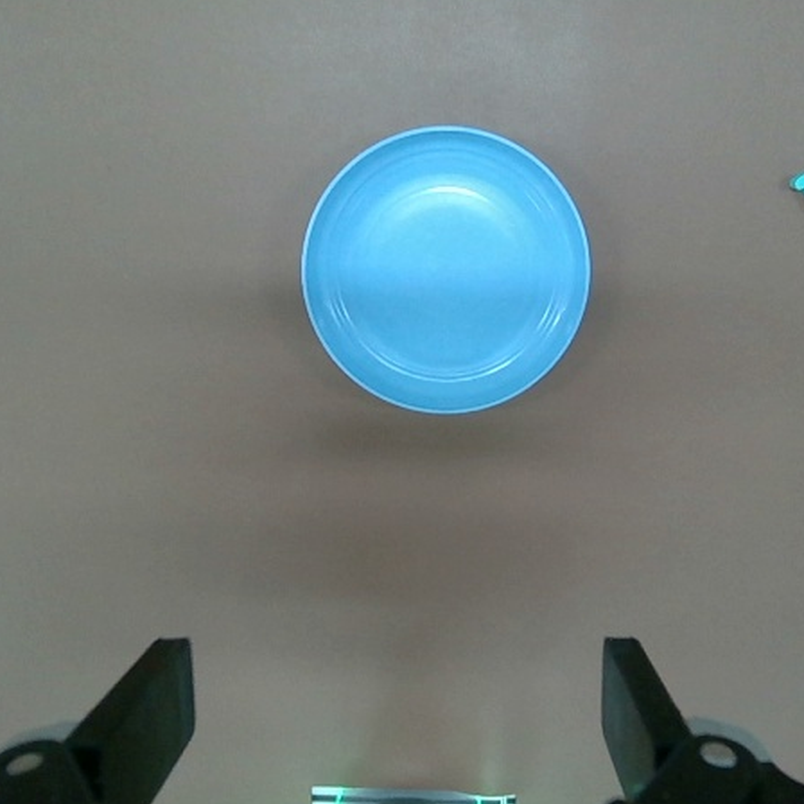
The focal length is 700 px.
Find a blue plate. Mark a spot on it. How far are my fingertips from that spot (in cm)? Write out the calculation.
Where the fingertips would meet: at (399, 653), depth ≈ 16.4 cm
Blue plate: at (447, 252), depth ≈ 49.1 cm
Forward = object depth − fingertip depth = 49.1 − 16.4 = 32.7 cm
Right of the fingertips ≈ 1.3 cm
Down from the fingertips ≈ -16.0 cm
Total distance = √(forward² + right² + down²) = √(32.7² + 1.3² + (-16.0)²) = 36.4 cm
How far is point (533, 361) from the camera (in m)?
0.50
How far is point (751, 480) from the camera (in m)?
0.55
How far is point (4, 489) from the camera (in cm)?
55.1
